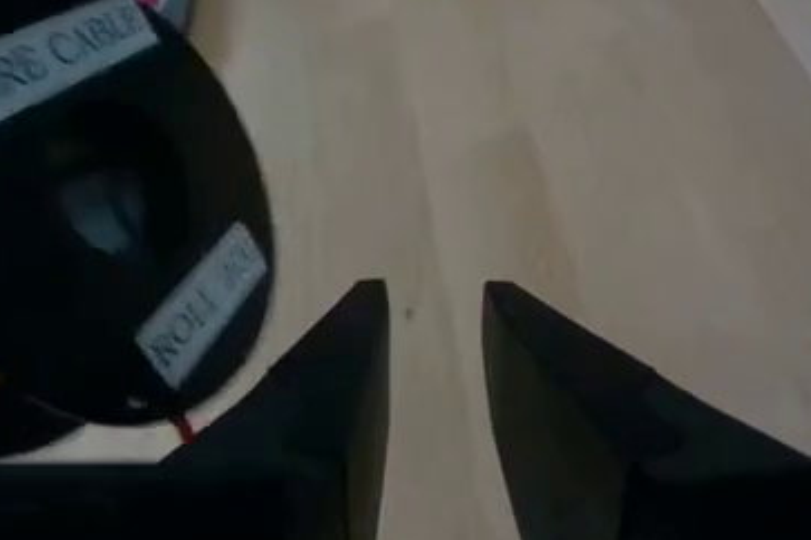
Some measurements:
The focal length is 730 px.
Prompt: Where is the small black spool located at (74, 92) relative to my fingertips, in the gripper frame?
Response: 5.3 centimetres left, then 3.3 centimetres up, then 0.6 centimetres forward

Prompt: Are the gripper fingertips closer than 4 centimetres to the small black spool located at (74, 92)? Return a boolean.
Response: False

